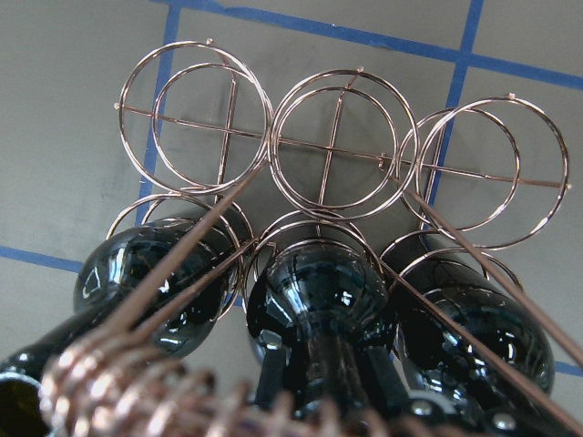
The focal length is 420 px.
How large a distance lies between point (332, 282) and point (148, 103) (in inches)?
9.79

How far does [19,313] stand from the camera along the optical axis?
38.5 centimetres

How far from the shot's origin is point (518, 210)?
35.6 cm

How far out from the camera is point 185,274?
0.667 feet

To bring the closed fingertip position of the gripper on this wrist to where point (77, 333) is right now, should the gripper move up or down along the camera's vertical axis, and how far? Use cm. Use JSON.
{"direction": "up", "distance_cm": 2.2}

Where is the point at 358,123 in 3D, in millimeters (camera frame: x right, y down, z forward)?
(51, -77, 349)

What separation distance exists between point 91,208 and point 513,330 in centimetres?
33.4

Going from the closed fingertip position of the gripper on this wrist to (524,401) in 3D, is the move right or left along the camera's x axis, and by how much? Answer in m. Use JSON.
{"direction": "right", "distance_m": 0.080}

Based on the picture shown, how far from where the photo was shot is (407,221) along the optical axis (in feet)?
1.175

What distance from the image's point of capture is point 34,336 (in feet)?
1.273

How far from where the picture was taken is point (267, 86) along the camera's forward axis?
0.347 m

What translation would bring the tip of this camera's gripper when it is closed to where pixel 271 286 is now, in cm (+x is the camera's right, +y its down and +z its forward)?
(-2.3, -2.6, 4.1)

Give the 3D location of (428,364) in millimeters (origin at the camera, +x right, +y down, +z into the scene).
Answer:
(66, 74, 210)

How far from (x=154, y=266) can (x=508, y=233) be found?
0.970 feet

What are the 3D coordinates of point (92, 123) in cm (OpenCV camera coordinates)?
(-17.4, -7.8, 35.7)

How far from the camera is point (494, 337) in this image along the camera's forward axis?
0.198 metres

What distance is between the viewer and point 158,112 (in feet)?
1.147

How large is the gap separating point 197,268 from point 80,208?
0.212 meters

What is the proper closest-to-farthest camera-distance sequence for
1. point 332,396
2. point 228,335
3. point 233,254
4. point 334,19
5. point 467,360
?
1. point 332,396
2. point 467,360
3. point 233,254
4. point 334,19
5. point 228,335

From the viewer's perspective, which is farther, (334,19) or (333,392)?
(334,19)

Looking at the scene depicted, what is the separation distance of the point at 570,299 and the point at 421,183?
0.168m

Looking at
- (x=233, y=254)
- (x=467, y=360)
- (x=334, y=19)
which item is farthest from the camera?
(x=334, y=19)

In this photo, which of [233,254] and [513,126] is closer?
[233,254]

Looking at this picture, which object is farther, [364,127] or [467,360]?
[364,127]

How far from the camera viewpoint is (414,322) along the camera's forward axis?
0.226 meters

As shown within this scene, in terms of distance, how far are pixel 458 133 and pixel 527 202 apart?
0.276ft

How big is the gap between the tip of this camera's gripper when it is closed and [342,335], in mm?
16
